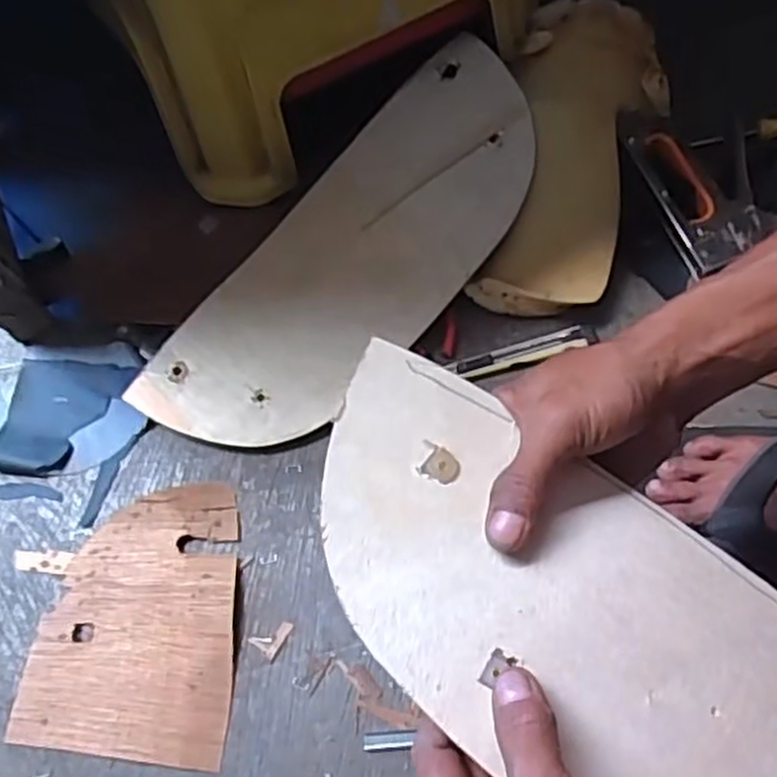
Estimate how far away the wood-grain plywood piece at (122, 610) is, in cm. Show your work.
Edges: (180, 485), (180, 770)
Actual size: about 21.4 cm
Apparent size = 770 - 485 = 285 px
Focal length: about 760 px
Depth = focal length * actual size / apparent size = 760 * 21.4 / 285 = 57.1 cm
